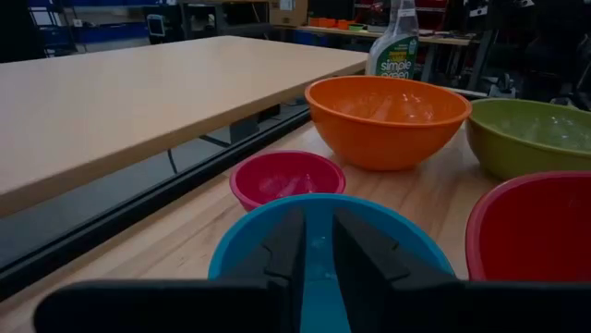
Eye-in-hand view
How much does the wrist need to advance for the fingertips to be even with the blue bowl at pixel (322,230)?
A: 238 mm
B: 857 mm
C: 451 mm
D: 125 mm
D
Within 40 mm, is the end effector aimed at the blue bowl at pixel (322,230)?
A: No
B: Yes
A
